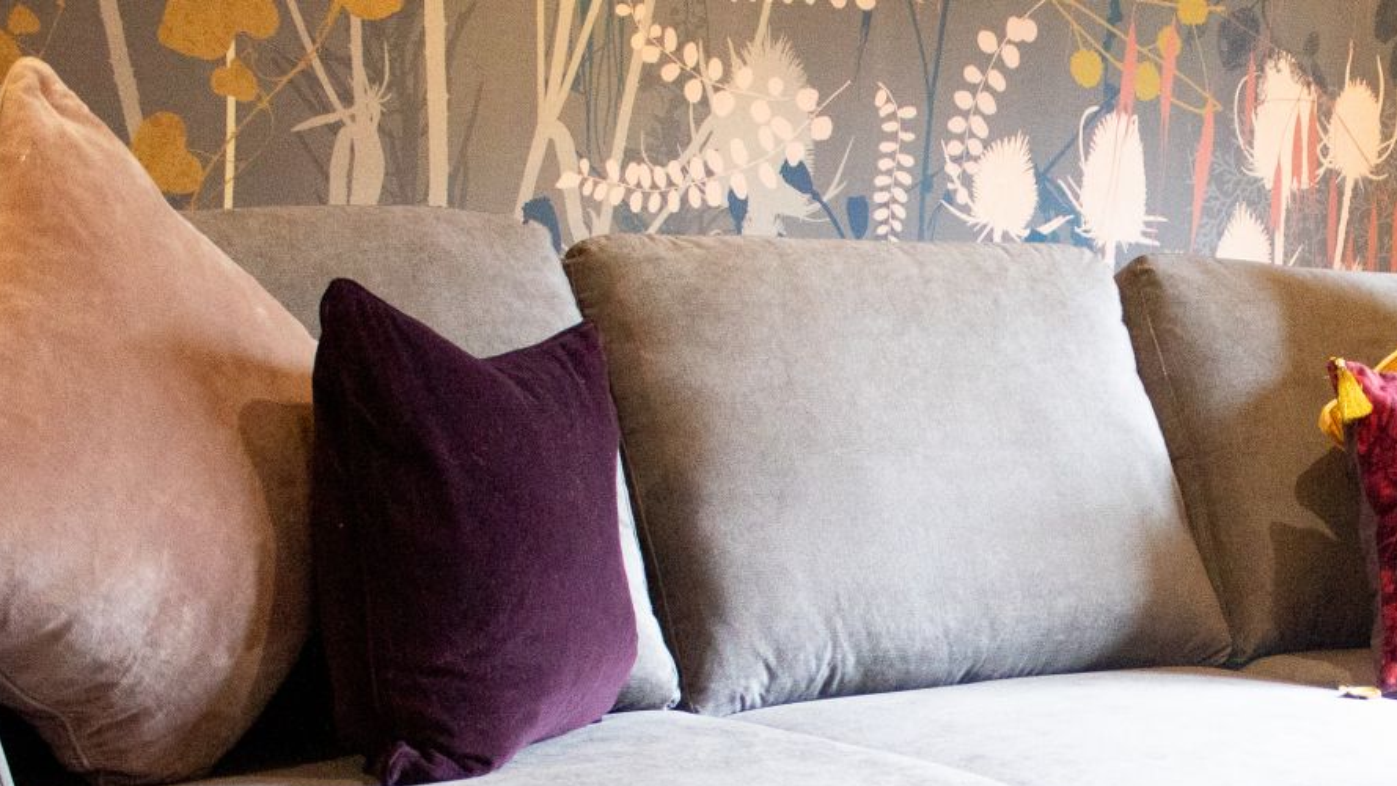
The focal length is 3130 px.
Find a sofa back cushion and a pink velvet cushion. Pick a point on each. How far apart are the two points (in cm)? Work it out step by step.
Sofa back cushion: pixel (891, 462), depth: about 310.5 cm
Pink velvet cushion: pixel (91, 458), depth: about 247.8 cm
Offset across the image: about 65.6 cm
Depth offset = 310.5 - 247.8 = 62.7 cm
Straight-line distance = sqrt(offset across the image^2 + depth offset^2) = sqrt(65.6^2 + 62.7^2) = 90.7 cm
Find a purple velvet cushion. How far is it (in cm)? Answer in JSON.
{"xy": [462, 543], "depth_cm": 258.8}
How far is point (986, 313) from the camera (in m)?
3.26
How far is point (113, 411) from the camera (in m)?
2.51
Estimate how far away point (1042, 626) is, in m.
3.19
